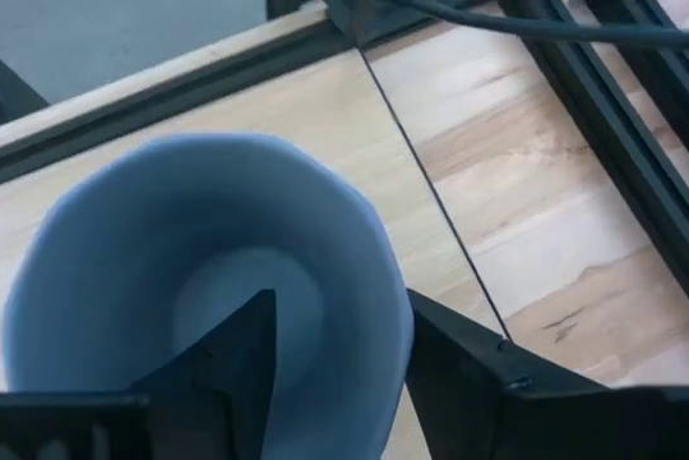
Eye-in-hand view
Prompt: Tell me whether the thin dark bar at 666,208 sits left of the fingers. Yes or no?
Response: No

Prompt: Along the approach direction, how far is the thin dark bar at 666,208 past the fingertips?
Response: 12.3 centimeters

